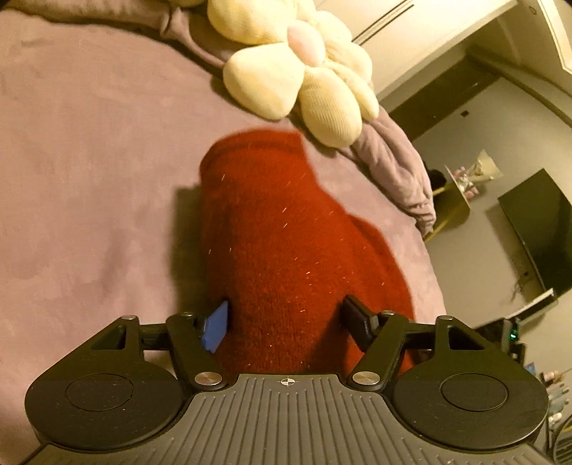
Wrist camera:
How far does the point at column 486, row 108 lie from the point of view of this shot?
81.6 inches

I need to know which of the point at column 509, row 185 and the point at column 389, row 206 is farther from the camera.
The point at column 509, row 185

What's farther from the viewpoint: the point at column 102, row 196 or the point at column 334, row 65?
The point at column 334, row 65

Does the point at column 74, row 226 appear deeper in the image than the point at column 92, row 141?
No

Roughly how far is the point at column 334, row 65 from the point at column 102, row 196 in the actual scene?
24.0 inches

